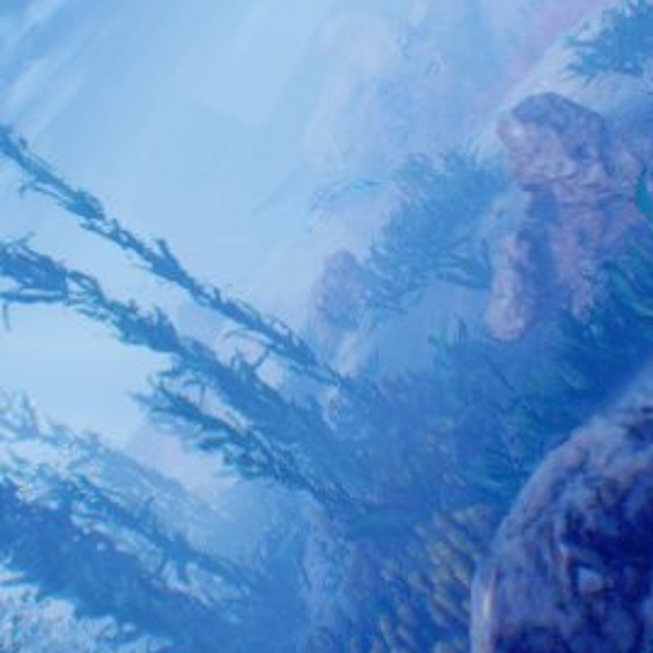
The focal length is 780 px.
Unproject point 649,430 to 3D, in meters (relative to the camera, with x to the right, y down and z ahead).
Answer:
(2.06, 0.61, 5.12)

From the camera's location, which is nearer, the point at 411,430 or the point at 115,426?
the point at 411,430

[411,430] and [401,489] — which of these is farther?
[411,430]

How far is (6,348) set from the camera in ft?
184

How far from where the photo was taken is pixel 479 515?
9098 millimetres

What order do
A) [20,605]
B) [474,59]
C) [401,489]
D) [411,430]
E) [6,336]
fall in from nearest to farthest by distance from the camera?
[401,489] < [411,430] < [20,605] < [474,59] < [6,336]

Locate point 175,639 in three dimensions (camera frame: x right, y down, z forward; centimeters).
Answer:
(-187, 377, 1083)

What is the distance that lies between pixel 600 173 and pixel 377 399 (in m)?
5.22

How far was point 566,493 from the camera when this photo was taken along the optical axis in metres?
5.37

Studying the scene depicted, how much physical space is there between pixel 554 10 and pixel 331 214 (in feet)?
34.0

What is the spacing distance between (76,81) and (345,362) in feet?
62.5

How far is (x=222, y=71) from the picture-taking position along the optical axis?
64254 mm

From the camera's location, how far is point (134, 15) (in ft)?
100

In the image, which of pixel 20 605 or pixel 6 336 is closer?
pixel 20 605

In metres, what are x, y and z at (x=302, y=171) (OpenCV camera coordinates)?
(-1.26, -8.39, 40.09)

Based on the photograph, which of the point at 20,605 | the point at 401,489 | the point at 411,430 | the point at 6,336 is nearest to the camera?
the point at 401,489

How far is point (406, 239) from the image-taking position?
16.6 metres

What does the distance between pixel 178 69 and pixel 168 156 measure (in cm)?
554

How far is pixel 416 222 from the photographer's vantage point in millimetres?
16397

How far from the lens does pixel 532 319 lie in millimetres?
10755

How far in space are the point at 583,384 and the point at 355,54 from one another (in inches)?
1009

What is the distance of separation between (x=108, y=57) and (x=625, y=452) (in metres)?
30.8

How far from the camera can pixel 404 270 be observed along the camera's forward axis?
15457 millimetres
